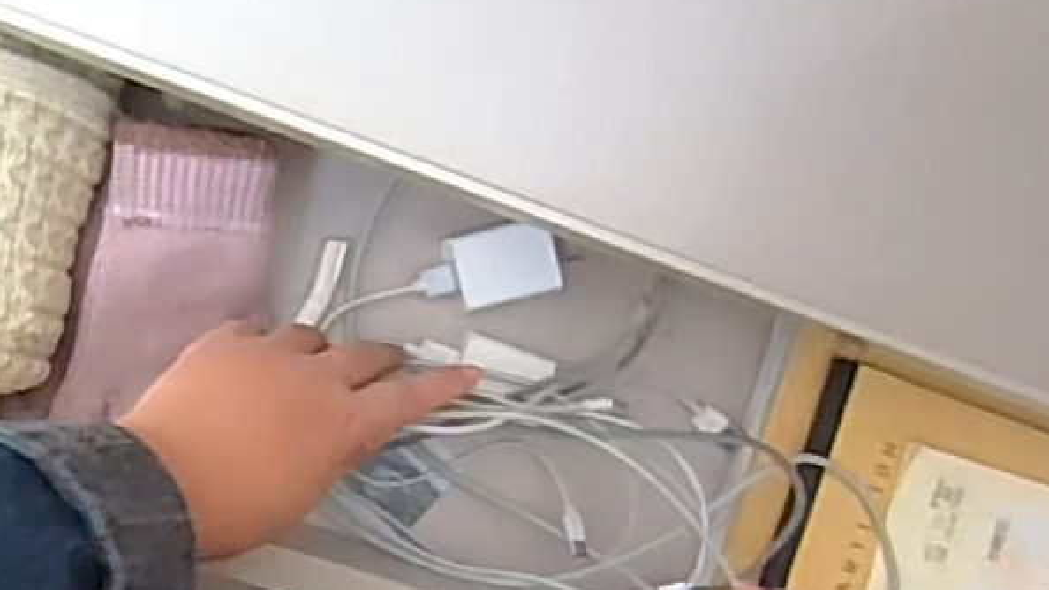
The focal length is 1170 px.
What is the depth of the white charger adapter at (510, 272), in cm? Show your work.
Edges: (454, 277), (557, 250)
True span ≈ 5.0 cm
Span in pixels = √((557 - 454)² + (277 - 250)²) = 106 px
Distance from the camera = focal length · true span / span in pixels = 1170 · 5.0 / 106 = 55.2 cm
